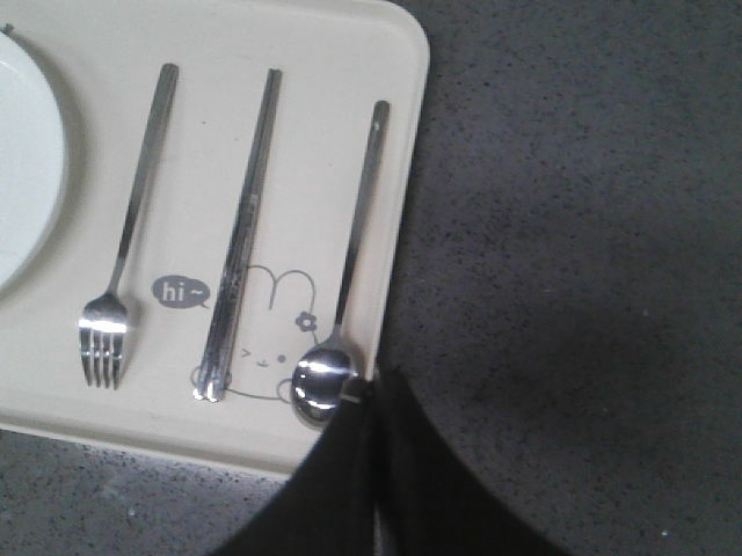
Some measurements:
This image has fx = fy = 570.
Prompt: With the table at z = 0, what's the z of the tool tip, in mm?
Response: The drop is 193 millimeters.

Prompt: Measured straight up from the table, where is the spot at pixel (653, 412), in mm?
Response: It's 0 millimeters up.

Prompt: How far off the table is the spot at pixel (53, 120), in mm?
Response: It's 17 millimeters up.

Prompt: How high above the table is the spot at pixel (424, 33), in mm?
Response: Its height is 15 millimeters.

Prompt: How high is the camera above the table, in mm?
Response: It's 313 millimeters up.

